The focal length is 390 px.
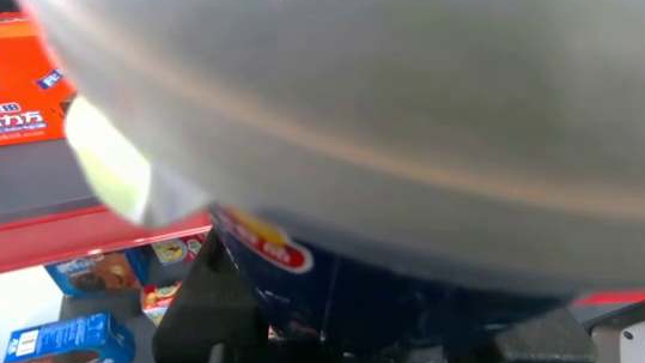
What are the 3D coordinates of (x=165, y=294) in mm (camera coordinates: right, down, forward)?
(-230, 165, 577)

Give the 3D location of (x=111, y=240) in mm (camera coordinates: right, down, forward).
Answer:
(-163, 45, 302)

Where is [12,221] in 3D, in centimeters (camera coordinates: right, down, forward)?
(-23.0, 2.9, 28.8)

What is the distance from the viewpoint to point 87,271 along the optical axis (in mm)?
597

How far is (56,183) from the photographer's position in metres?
0.305

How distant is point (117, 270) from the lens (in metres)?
0.605

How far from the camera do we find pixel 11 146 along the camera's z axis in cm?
33.1

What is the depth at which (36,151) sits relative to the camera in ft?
1.074

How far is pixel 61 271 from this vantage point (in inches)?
23.29

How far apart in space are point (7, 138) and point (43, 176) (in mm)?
54

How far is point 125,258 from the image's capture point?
23.16 inches

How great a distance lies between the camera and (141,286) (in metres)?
0.634

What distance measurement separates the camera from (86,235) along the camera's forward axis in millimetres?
297
